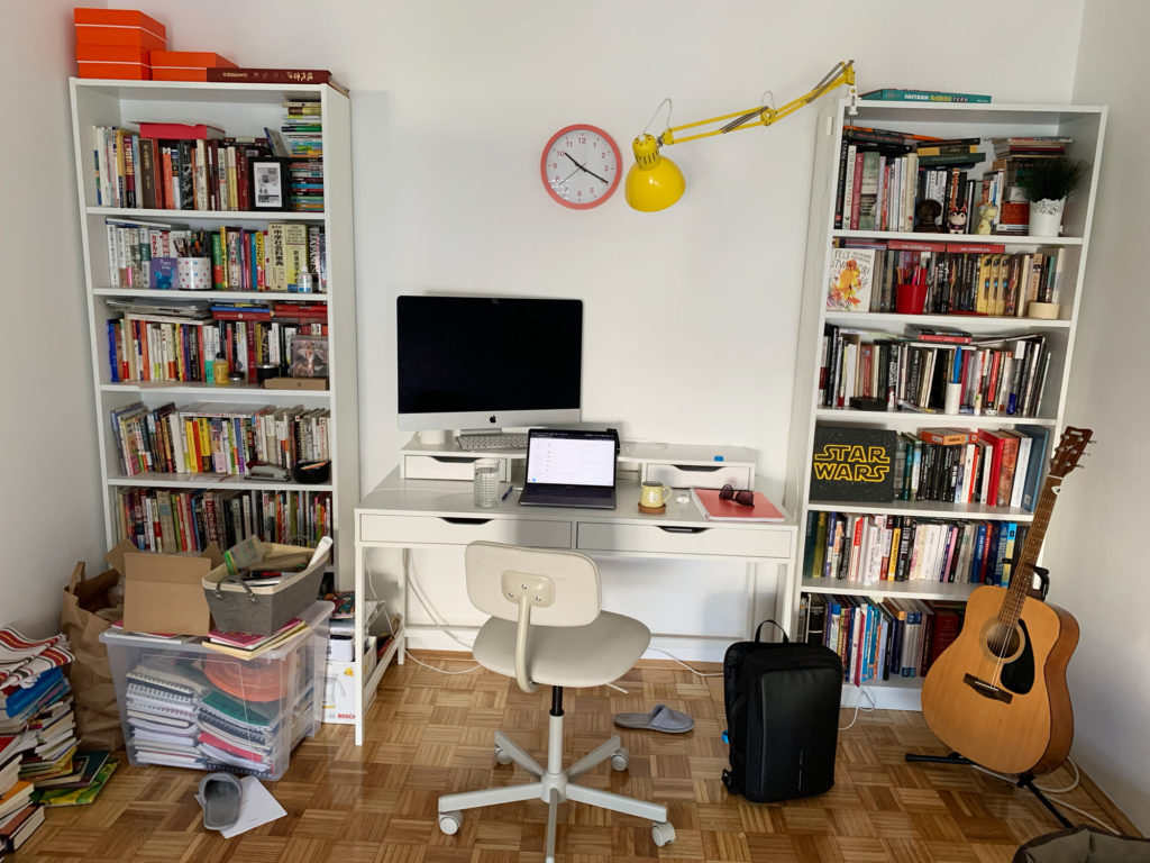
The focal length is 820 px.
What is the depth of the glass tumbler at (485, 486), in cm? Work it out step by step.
Endpoints: (486, 458), (486, 507)
Real size ≈ 14.8 cm
Size in pixels = 507 - 458 = 49 px
Depth = focal length * real size / size in pixels = 820 * 14.8 / 49 = 247.7 cm
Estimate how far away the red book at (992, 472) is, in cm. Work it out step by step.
Endpoints: (987, 430), (994, 505)
Real size ≈ 25.2 cm
Size in pixels = sqrt((994 - 987)^2 + (505 - 430)^2) = 75 px
Depth = focal length * real size / size in pixels = 820 * 25.2 / 75 = 275.5 cm
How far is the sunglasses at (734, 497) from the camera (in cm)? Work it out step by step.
Endpoints: (719, 491), (754, 500)
Real size ≈ 11.3 cm
Size in pixels = sqrt((754 - 719)^2 + (500 - 491)^2) = 36 px
Depth = focal length * real size / size in pixels = 820 * 11.3 / 36 = 257.4 cm
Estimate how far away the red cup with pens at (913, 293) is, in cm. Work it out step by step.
Endpoints: (918, 266), (918, 314)
Real size ≈ 15.6 cm
Size in pixels = 314 - 266 = 48 px
Depth = focal length * real size / size in pixels = 820 * 15.6 / 48 = 266.5 cm
